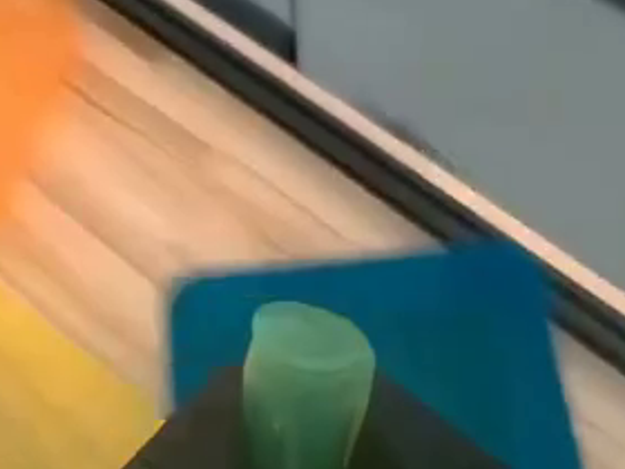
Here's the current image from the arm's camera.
- depth gap point x=344, y=190 vs the green marker at x=304, y=403 (cm): 37
- depth gap point x=579, y=298 vs point x=331, y=447 (cm): 33
- depth gap point x=181, y=179 vs point x=514, y=291 (cm): 7
- point x=313, y=242 depth (from camera) (cm): 45
- distance between point x=396, y=369 and point x=313, y=242 (cm): 9
- estimated depth of point x=396, y=369 (cm): 41
- point x=514, y=291 → the green marker at x=304, y=403 length (cm): 31
- true distance point x=181, y=179 to point x=579, y=298 (cm): 24
